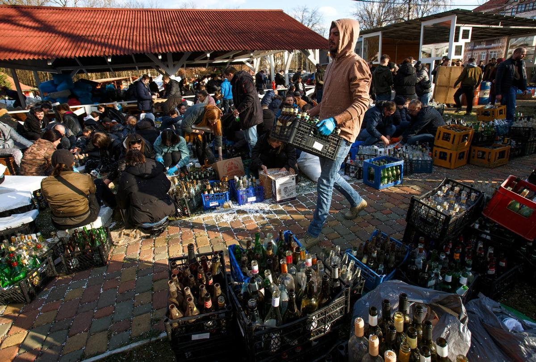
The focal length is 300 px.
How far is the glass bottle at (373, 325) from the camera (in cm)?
194.1
